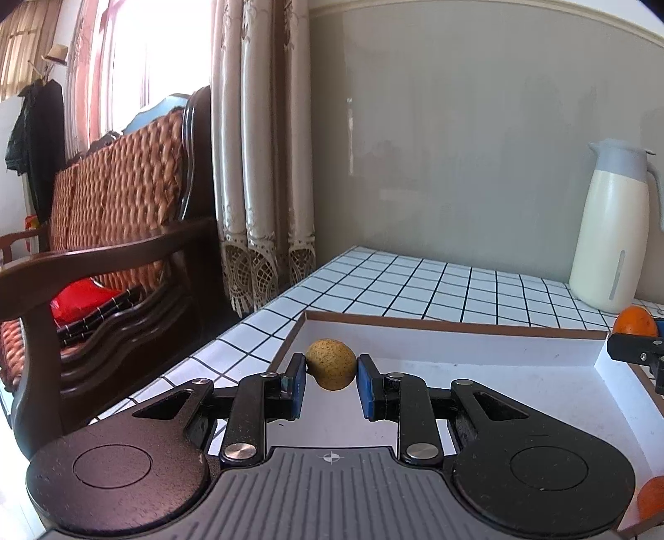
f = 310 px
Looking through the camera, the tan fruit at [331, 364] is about 5.6 inches away.
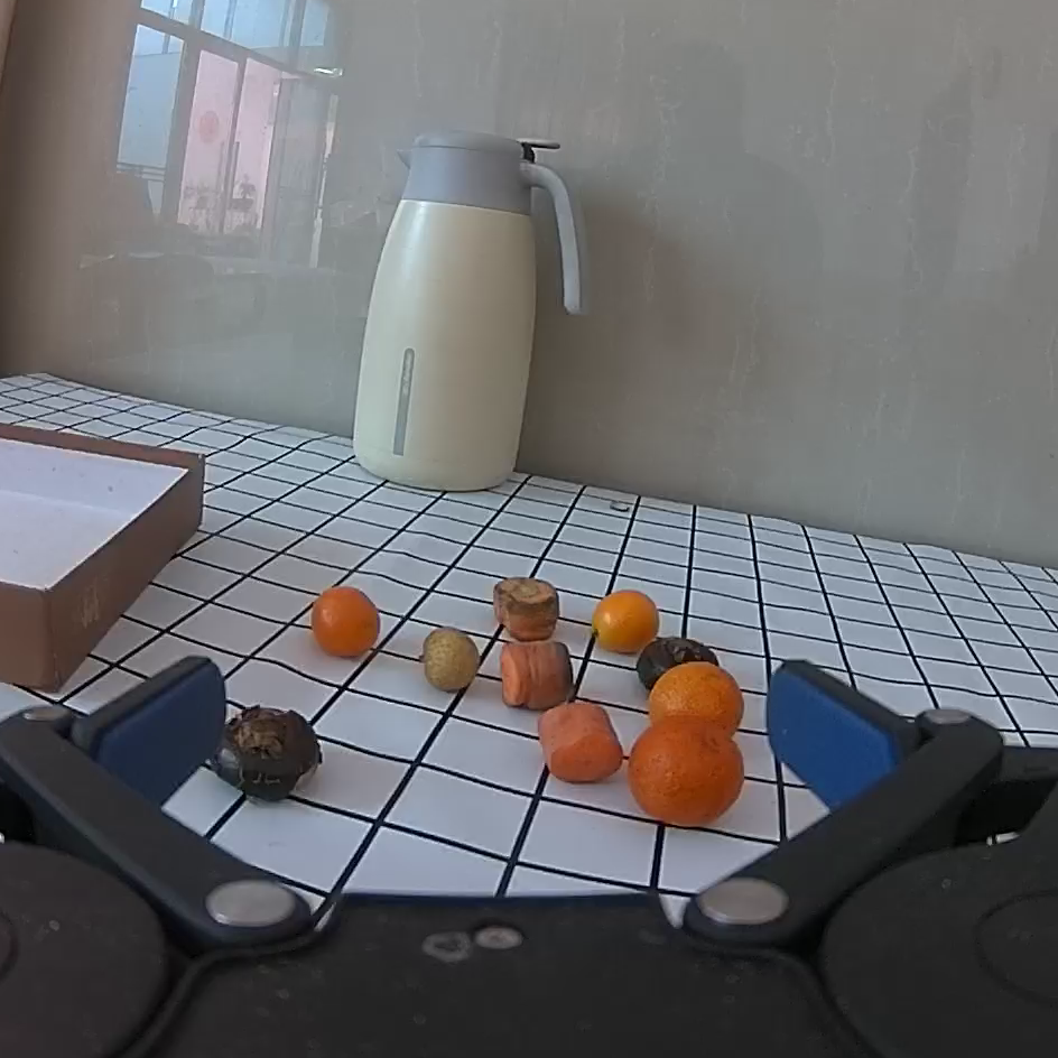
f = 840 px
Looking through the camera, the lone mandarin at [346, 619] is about 14.8 inches away.
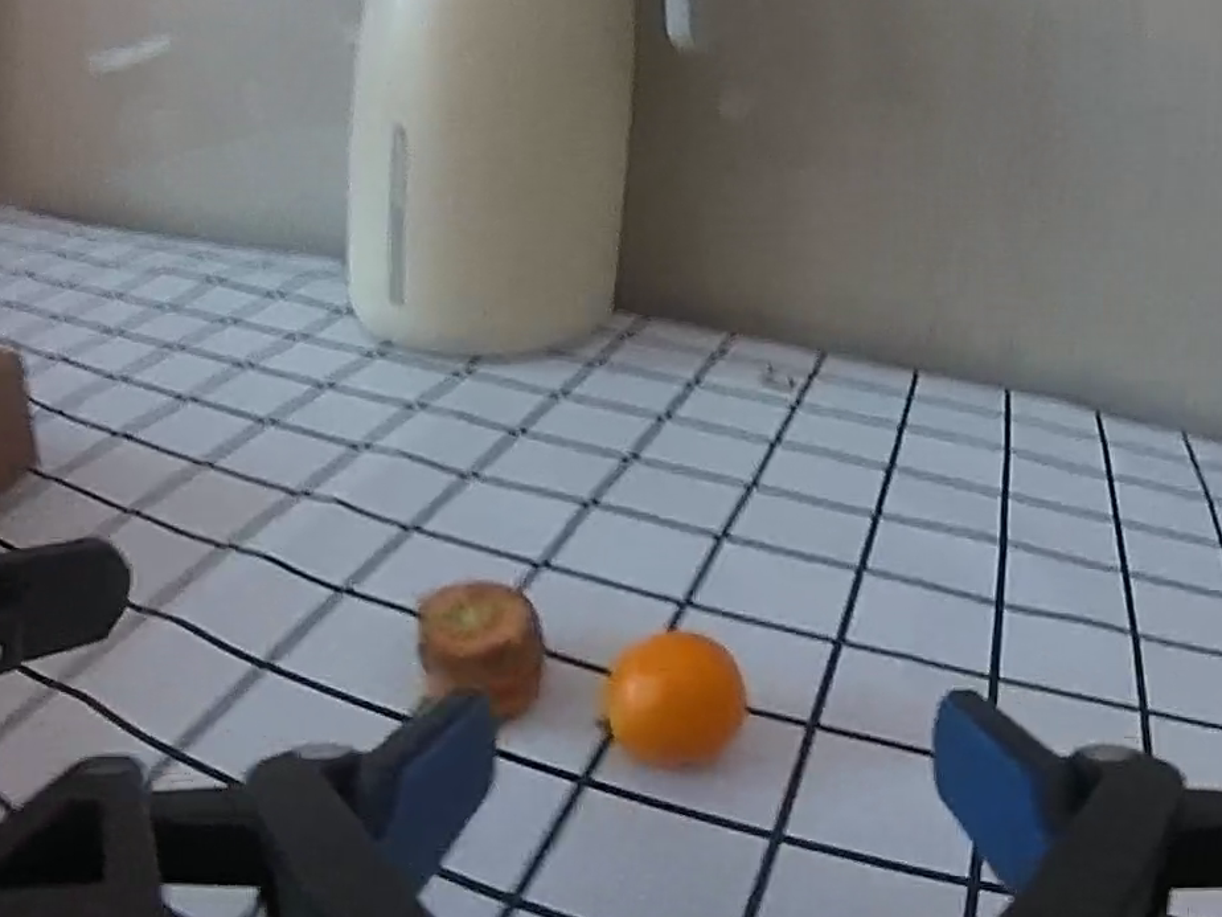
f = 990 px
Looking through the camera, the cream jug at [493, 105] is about 15.5 inches away.
